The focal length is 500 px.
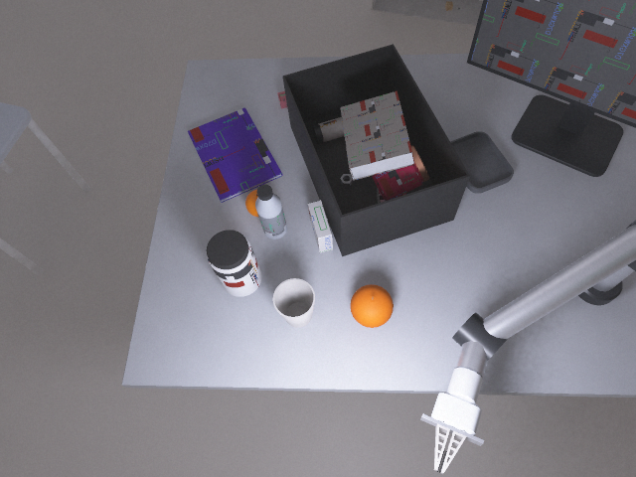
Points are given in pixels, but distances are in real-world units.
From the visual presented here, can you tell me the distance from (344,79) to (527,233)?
0.534 m

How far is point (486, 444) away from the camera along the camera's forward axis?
1.529 m

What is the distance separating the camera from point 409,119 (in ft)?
3.782

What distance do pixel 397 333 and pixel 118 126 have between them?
1.733m

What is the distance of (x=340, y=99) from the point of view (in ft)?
3.972

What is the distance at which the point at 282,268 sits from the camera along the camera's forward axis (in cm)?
106.7

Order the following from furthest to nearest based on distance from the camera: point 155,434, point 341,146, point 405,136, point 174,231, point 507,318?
1. point 155,434
2. point 341,146
3. point 174,231
4. point 405,136
5. point 507,318

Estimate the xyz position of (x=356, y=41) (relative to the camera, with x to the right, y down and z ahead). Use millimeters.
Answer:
(181, -931, 2356)

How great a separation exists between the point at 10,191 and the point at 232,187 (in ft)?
4.650

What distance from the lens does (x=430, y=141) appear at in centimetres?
107.1

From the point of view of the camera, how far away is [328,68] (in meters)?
1.110

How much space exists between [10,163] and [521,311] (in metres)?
2.158

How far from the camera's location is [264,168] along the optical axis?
3.863ft

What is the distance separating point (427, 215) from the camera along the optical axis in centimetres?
103.2

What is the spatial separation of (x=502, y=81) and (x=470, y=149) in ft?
0.778

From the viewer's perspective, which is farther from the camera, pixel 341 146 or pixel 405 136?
pixel 341 146

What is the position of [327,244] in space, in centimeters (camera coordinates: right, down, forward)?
(2.0, 1.4, 105.4)

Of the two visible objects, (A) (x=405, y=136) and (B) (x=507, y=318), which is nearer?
(B) (x=507, y=318)

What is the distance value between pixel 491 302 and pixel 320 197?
422 millimetres

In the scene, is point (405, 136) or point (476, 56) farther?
point (476, 56)

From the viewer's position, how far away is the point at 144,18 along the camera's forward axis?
2.519m

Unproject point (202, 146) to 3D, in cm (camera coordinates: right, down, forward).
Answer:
(-28.3, -22.4, 121.8)

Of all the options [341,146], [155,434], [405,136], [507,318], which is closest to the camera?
[507,318]
